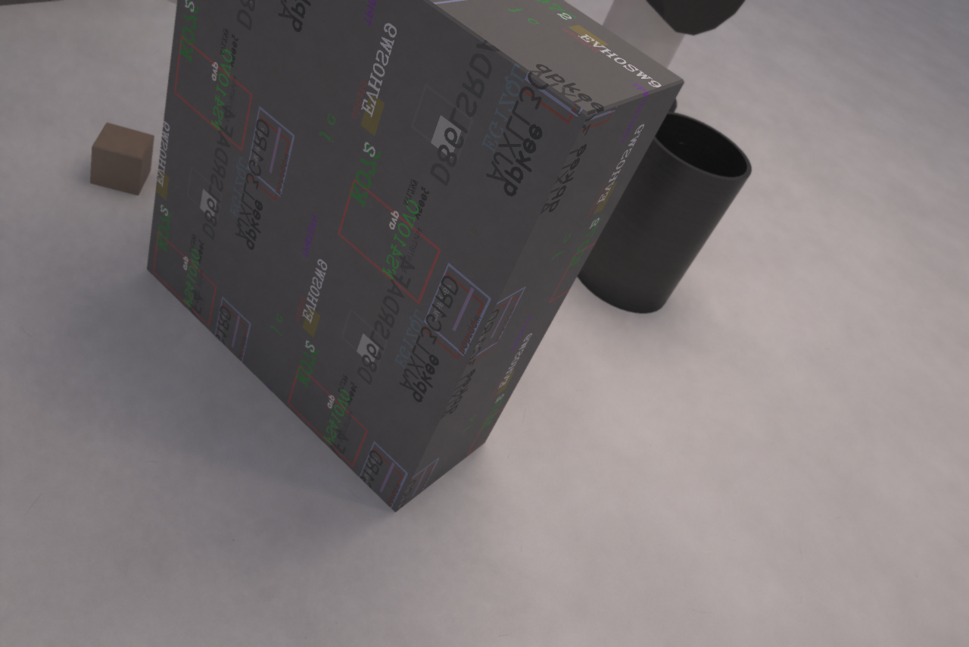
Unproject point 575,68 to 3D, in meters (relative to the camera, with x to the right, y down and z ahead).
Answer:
(0.027, -0.077, 0.251)

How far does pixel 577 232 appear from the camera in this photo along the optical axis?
0.294 meters

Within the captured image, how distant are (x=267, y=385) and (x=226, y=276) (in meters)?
0.052

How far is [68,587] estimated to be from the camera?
0.287m

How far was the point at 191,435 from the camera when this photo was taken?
1.140 ft

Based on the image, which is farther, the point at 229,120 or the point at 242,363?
the point at 242,363

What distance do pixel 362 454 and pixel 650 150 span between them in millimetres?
240

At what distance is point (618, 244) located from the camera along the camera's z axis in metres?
0.500

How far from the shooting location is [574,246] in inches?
11.94

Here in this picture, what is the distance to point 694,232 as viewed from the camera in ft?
1.592

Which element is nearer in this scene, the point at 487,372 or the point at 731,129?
the point at 487,372

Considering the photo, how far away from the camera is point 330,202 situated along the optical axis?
308mm

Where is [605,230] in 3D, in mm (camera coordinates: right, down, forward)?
(73, -56, 505)

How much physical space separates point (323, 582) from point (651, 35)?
0.506m

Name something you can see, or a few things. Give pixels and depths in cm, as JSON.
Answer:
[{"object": "mug", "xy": [665, 214], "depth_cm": 47.6}]

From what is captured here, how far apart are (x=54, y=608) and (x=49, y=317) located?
139 mm

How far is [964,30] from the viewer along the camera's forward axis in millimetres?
1581

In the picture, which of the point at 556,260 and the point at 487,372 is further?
the point at 487,372
